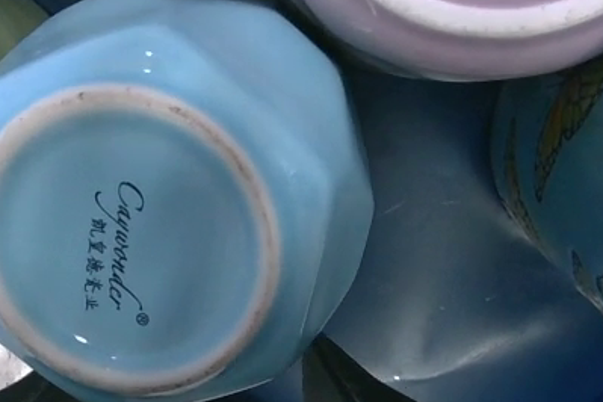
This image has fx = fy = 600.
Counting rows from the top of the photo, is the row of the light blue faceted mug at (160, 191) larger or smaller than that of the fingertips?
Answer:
smaller
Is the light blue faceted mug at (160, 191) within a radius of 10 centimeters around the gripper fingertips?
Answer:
yep
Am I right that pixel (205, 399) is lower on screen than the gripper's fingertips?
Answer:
yep
